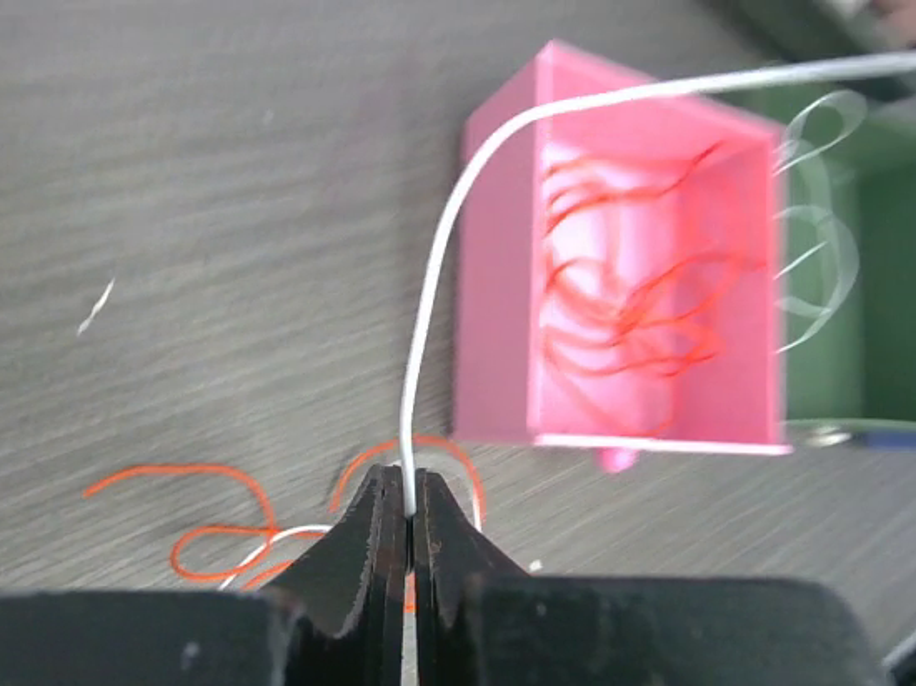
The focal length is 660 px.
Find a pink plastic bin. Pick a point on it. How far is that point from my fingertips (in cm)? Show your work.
Where the fingertips would meet: at (406, 483), depth ≈ 14.9 cm
Pink plastic bin: at (721, 407), depth ≈ 34.8 cm
Forward = object depth − fingertip depth = 34.8 − 14.9 = 19.9 cm
Right of the fingertips ≈ 16.4 cm
Down from the fingertips ≈ -1.6 cm
Distance = √(forward² + right² + down²) = √(19.9² + 16.4² + (-1.6)²) = 25.8 cm
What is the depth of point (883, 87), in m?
0.429
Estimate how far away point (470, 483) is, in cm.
32.6
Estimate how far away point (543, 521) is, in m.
0.344
